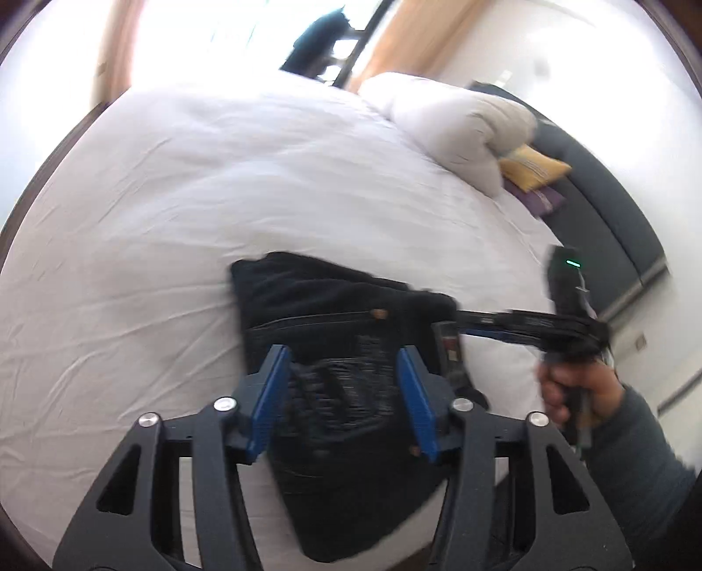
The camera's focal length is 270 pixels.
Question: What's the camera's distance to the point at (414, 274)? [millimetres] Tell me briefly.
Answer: The camera sees the point at (414, 274) at a depth of 408mm.

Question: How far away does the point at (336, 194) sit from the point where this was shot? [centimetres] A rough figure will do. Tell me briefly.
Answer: The point at (336, 194) has a depth from the camera of 44cm.

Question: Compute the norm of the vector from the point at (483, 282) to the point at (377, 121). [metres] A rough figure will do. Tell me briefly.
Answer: The 3D distance between the point at (483, 282) and the point at (377, 121) comes to 0.89m.

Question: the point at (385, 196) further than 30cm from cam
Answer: Yes

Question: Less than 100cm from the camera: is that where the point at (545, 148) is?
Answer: No

